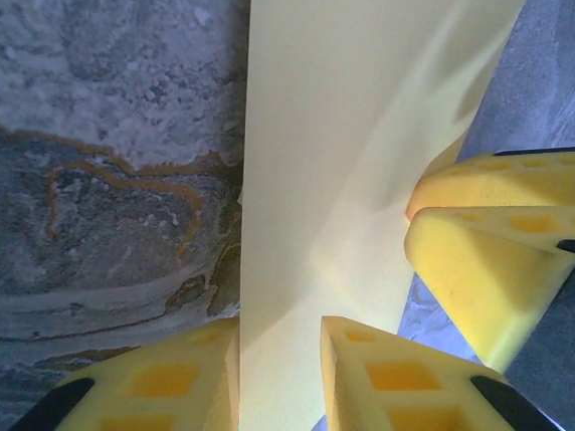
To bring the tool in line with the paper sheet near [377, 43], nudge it right.
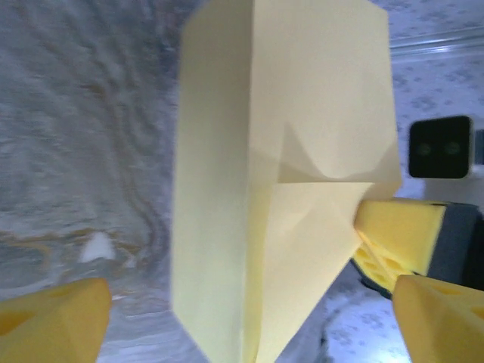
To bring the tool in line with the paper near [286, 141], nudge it right.
